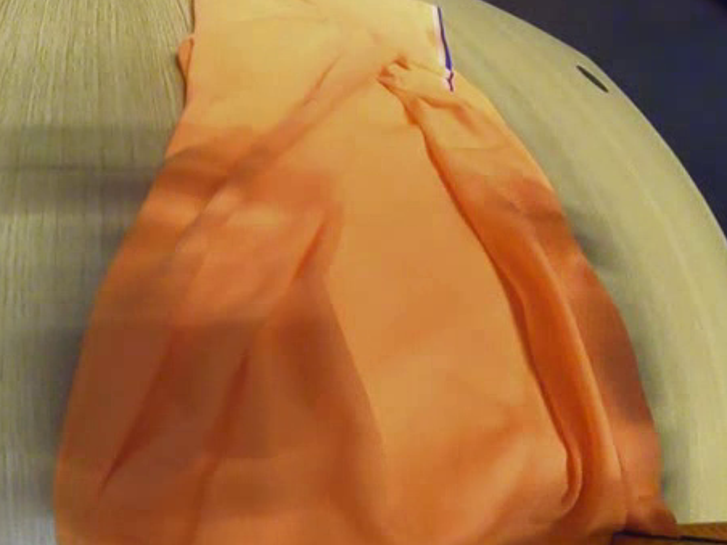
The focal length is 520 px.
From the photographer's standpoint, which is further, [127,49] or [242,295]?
[127,49]

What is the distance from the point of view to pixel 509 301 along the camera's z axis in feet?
0.809

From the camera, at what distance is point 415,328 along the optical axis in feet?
0.671

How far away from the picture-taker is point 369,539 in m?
0.149

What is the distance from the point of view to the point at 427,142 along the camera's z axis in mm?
276

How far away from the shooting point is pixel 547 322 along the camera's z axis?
0.239 m

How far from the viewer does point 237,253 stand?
176 mm

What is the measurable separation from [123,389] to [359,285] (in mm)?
101

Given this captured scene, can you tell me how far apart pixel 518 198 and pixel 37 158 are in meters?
0.232

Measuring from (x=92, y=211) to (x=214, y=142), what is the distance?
6.4cm

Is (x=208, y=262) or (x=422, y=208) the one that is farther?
(x=422, y=208)

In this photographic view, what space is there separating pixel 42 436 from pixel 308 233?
126 mm

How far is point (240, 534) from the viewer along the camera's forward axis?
0.427 feet

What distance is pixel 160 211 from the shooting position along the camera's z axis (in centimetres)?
17.2

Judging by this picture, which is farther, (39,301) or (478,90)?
(478,90)

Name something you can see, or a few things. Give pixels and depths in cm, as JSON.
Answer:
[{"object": "orange shirt", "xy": [349, 362], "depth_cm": 17.6}]

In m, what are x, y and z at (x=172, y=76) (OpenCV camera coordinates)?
(-0.079, -0.114, 0.229)

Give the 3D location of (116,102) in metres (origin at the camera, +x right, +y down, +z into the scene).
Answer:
(-0.097, -0.092, 0.203)
